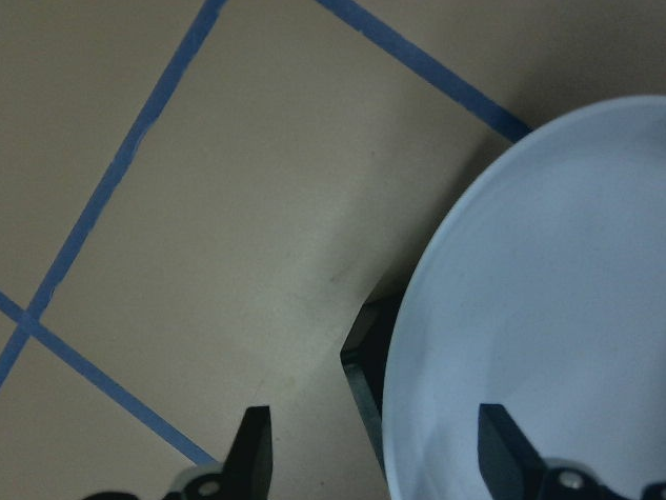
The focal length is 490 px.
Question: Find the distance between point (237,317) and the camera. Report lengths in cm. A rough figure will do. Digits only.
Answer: 27

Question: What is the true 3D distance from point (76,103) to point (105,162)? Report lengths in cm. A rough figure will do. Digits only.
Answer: 3

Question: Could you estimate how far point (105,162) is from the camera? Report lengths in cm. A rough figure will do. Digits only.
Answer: 27

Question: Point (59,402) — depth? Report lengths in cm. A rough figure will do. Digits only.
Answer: 29

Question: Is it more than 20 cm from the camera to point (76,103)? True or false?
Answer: true

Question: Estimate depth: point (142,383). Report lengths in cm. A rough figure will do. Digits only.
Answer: 28

